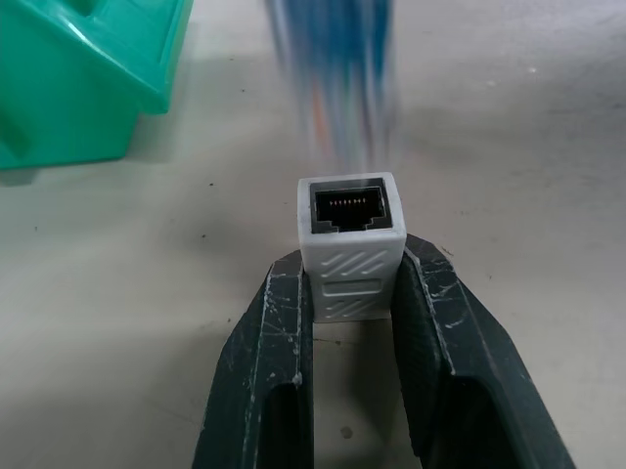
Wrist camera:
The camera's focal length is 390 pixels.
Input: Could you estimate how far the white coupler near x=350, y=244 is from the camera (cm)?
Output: From where the picture was taken, the white coupler near x=350, y=244 is about 7.7 cm away.
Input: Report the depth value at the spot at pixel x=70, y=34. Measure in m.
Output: Along the camera's viewing axis, the spot at pixel x=70, y=34 is 0.101 m out.
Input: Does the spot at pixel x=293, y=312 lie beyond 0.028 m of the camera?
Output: yep
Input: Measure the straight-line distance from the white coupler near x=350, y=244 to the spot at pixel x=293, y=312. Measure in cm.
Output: A string stretched from the white coupler near x=350, y=244 to the spot at pixel x=293, y=312 would measure 1.8 cm.
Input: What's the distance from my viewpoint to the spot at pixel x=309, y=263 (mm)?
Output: Seen from the camera, the spot at pixel x=309, y=263 lies at a depth of 80 mm.
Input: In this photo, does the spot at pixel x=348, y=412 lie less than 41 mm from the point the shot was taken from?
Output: nope
